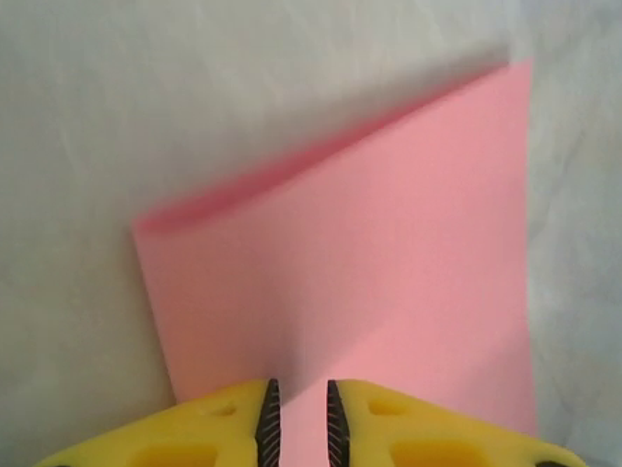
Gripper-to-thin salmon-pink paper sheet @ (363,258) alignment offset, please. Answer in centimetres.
right 1.2, then up 1.7

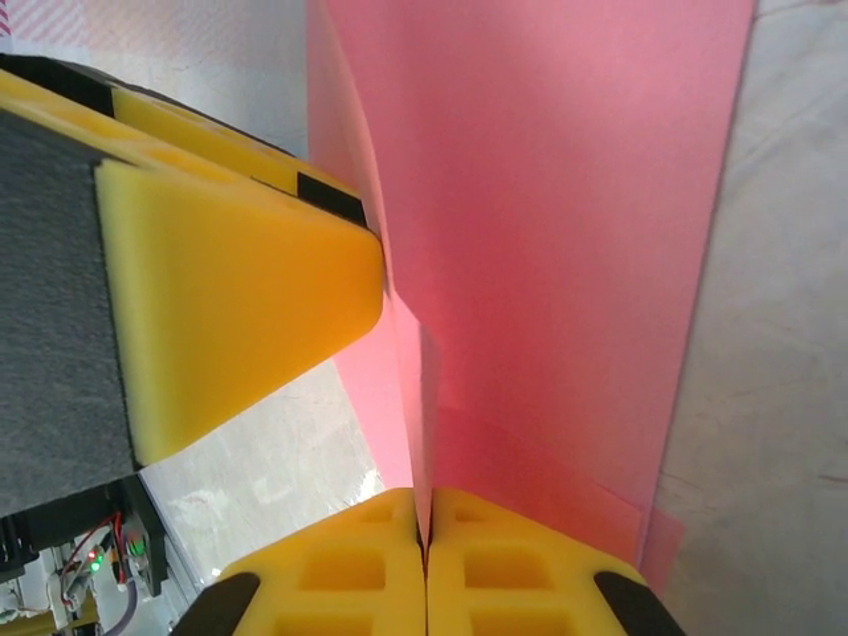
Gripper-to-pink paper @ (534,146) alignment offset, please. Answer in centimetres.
right 1.6, then up 6.1

